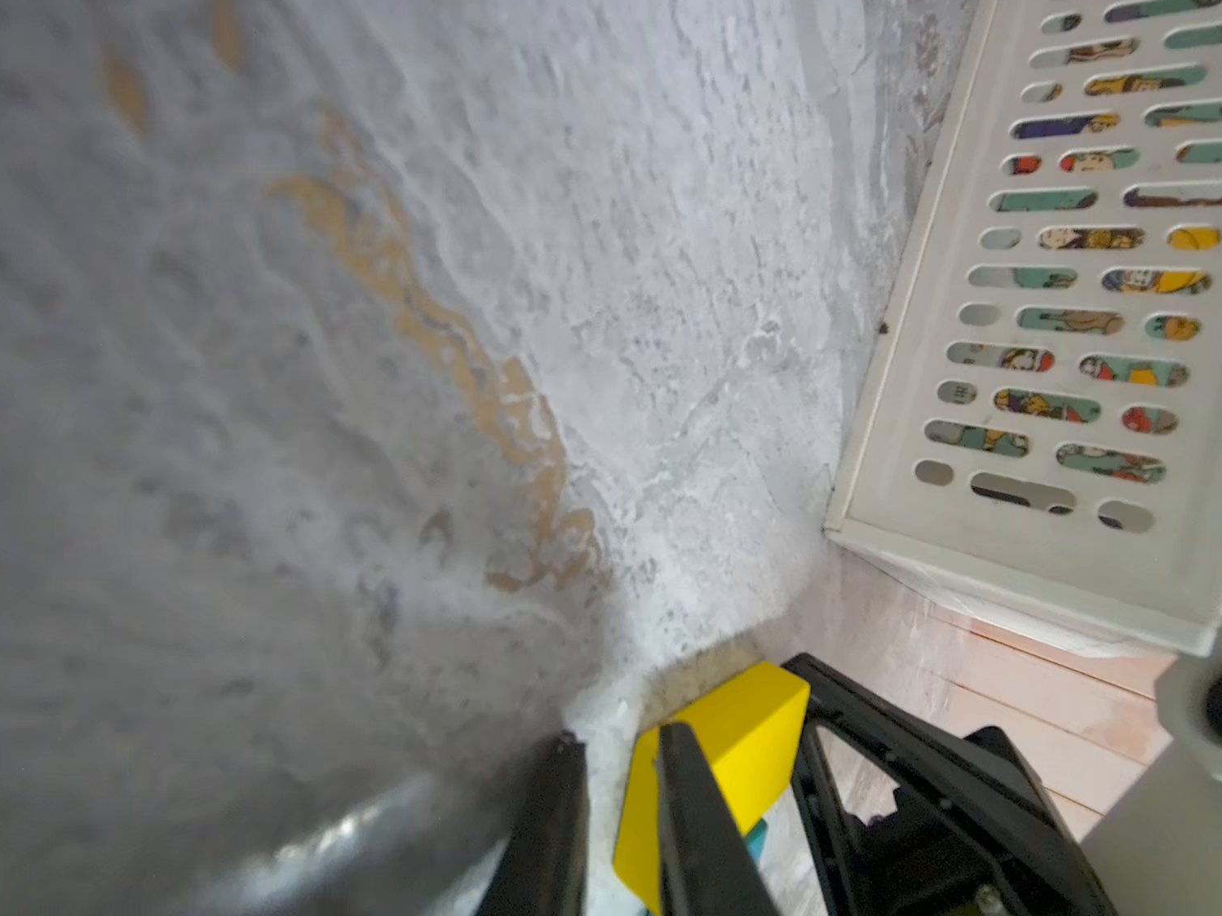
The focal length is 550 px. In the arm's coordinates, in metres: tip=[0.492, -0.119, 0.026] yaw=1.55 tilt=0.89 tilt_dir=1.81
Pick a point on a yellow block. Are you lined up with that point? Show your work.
Yellow block: at (748, 717)
Going straight down, the gripper lands at: (587, 723)
Offset right in the picture ≈ 0.041 m
Offset up in the picture ≈ -0.019 m
Picture right, in the arm's axes = (cos(yaw), sin(yaw)) = (cos(1.55), sin(1.55)) = (0.021, 1.000)
Picture up, in the arm's axes = (-sin(yaw), cos(yaw)) = (-1.000, 0.021)
Move = offset right · picture right + offset up · picture up = 0.041 · (0.021, 1.000) + (-0.019) · (-1.000, 0.021) = (0.020, 0.041) m
Target = tip + move = (0.492, -0.119) + (0.020, 0.041) = (0.512, -0.078) m
Length of the move = √(0.020² + 0.041²) = 0.046 m
Lined up (within 0.02 m)? 0.046 ≥ 0.02, so no
